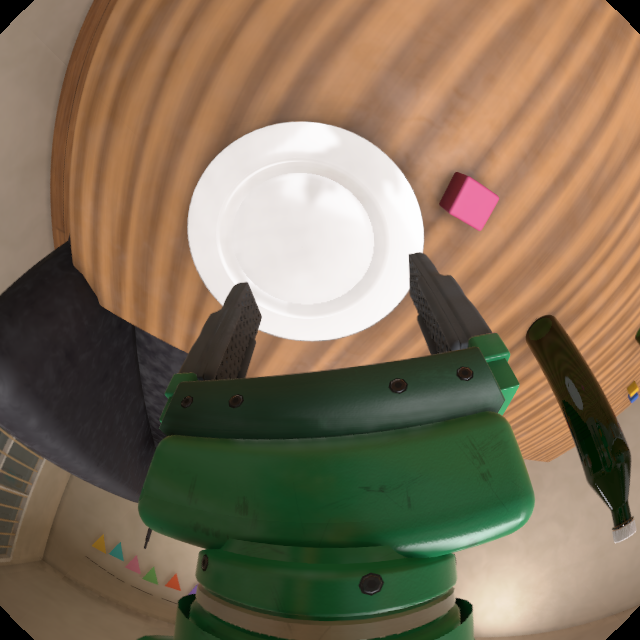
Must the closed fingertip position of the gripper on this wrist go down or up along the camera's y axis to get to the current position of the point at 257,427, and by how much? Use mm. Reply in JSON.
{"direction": "down", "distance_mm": 46}

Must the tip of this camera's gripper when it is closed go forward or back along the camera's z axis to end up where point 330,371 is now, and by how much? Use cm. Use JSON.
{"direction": "back", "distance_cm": 8.4}

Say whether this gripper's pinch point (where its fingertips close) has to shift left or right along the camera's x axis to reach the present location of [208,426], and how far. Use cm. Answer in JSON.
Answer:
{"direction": "left", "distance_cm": 3.6}

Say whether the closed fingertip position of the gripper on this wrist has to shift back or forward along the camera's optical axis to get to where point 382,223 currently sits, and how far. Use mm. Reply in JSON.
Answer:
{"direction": "forward", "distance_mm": 86}

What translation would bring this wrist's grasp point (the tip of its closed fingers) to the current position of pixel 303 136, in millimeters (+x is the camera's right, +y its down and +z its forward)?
(-20, -142, 36)

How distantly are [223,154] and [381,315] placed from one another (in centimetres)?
24.9

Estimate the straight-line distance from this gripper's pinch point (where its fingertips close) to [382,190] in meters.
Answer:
0.130

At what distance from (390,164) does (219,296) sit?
0.247m

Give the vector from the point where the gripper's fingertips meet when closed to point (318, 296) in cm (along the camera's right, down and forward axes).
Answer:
(-0.8, -0.9, 16.0)

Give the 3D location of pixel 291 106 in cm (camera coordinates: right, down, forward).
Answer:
(-2.6, -19.8, 18.2)

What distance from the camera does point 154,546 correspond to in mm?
1902

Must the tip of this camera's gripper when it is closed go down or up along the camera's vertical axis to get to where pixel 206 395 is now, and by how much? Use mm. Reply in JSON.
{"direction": "down", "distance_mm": 42}

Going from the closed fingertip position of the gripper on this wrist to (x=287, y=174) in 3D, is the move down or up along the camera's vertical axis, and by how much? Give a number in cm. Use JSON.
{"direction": "up", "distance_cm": 12.1}

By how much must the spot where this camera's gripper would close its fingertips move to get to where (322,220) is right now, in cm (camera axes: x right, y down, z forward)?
(-0.3, -8.2, 9.9)

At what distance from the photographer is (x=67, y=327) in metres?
0.288

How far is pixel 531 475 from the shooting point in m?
2.112

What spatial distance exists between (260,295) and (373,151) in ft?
0.684

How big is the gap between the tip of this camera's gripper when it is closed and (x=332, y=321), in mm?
170

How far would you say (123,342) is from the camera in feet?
1.691

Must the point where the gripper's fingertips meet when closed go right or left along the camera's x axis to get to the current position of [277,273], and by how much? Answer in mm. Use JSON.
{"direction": "left", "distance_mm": 56}
